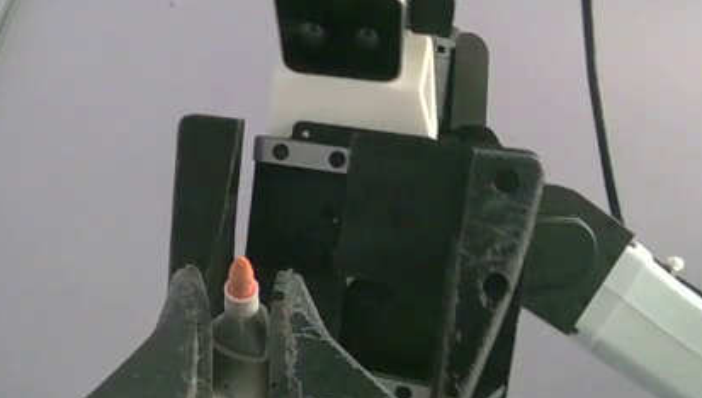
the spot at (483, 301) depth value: 21.9 cm
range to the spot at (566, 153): 77.2 cm
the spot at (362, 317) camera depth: 25.5 cm
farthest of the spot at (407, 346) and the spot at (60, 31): the spot at (60, 31)
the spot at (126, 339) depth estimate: 80.1 cm
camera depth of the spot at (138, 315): 80.0 cm
